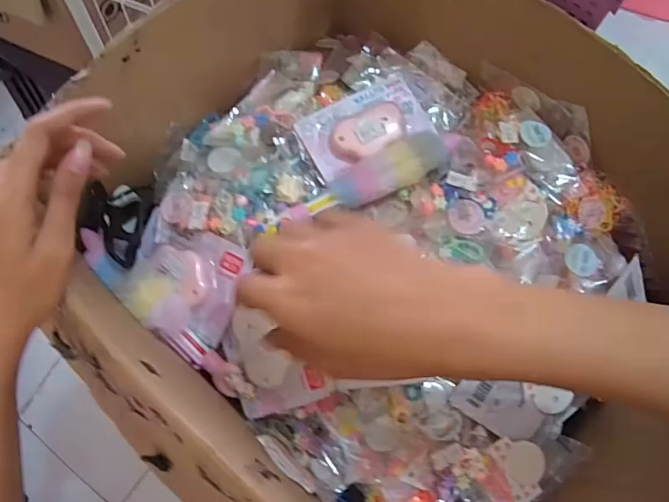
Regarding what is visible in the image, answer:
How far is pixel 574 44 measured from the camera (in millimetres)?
299

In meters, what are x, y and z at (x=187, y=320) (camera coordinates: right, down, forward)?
(-0.098, 0.045, 0.335)

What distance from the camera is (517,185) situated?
0.345m

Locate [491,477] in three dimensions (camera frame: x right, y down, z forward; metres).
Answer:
(0.109, 0.147, 0.312)

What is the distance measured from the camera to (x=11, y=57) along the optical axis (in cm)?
96.1

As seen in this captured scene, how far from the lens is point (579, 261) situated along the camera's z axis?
331 mm

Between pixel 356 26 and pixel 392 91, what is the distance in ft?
0.327

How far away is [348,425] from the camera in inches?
13.38

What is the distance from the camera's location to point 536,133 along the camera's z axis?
1.161ft

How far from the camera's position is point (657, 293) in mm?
371

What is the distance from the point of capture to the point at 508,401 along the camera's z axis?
322 millimetres

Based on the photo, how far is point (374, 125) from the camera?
36.2 centimetres

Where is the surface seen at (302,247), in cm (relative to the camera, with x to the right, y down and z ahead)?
(-1.4, -0.2, 22.7)
